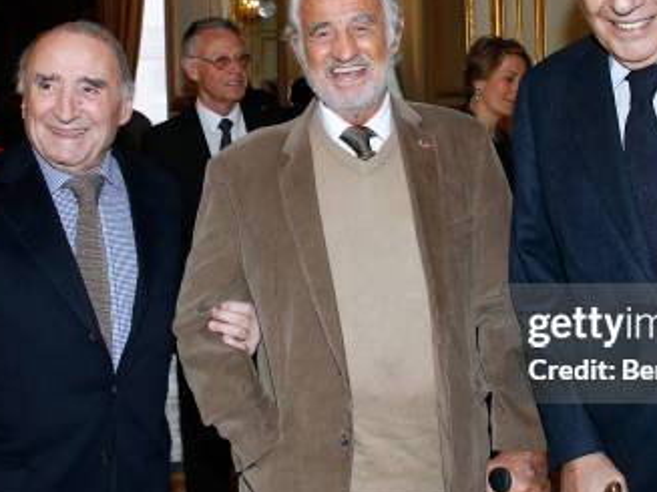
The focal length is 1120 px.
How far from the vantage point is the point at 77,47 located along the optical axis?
208 centimetres

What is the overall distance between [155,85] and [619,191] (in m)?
9.21

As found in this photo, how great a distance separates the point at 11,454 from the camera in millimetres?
2021

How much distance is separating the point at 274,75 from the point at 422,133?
8.51 metres

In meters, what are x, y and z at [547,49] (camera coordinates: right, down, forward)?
(1.18, -1.06, 5.94)

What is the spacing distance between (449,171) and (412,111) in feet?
0.49

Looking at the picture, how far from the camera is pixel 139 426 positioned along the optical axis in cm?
209

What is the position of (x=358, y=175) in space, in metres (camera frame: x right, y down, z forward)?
(0.05, -0.13, 2.03)

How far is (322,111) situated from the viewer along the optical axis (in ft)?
6.87

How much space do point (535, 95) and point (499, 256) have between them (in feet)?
1.04

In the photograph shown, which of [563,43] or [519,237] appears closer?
[519,237]

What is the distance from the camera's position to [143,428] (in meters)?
2.10

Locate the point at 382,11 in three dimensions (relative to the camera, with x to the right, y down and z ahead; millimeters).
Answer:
(101, -439, 2077)

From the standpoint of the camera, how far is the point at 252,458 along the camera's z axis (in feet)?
6.39

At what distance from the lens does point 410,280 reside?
1.96 metres

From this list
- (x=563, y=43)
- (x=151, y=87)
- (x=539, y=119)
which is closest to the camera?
(x=539, y=119)

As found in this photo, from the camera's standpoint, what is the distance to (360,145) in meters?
2.04

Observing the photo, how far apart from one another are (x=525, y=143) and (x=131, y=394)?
0.84m

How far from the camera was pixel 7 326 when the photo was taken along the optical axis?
200 centimetres

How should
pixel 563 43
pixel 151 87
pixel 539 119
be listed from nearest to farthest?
pixel 539 119 → pixel 563 43 → pixel 151 87

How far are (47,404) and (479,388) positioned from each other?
759 mm

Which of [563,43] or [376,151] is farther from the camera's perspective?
[563,43]

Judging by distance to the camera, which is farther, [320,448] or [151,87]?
[151,87]
